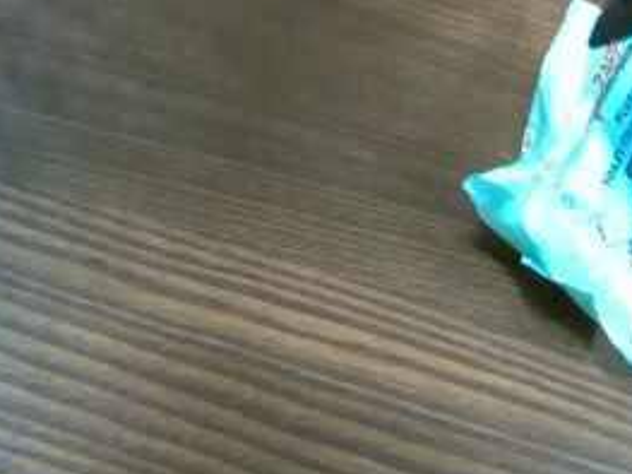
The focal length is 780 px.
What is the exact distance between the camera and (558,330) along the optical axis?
10.67 inches

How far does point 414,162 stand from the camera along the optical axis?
11.33 inches

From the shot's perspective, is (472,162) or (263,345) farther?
(472,162)

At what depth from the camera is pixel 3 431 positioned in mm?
213

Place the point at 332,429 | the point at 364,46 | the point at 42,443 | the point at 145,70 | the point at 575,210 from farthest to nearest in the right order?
1. the point at 364,46
2. the point at 145,70
3. the point at 575,210
4. the point at 332,429
5. the point at 42,443

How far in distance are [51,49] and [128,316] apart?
101 millimetres

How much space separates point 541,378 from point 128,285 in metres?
0.14

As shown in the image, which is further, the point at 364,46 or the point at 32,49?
the point at 364,46

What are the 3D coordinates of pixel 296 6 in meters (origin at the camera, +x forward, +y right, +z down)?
(0.307, -0.007, -0.089)

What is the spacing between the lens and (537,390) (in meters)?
0.26

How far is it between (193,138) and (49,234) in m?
0.06

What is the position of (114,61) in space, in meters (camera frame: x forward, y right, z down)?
(0.275, -0.070, -0.061)

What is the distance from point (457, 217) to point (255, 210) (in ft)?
0.24

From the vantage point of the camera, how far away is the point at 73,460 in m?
0.21

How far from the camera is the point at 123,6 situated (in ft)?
0.94

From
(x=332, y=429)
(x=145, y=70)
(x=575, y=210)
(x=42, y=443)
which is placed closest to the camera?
(x=42, y=443)

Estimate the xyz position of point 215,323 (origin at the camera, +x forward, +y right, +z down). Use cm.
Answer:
(24.1, -3.1, 2.7)

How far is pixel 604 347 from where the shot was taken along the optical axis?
27.3 centimetres

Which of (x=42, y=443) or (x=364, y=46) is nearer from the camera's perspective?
(x=42, y=443)

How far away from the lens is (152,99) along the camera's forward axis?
27.2cm

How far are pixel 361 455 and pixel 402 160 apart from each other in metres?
0.11

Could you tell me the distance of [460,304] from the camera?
266 millimetres
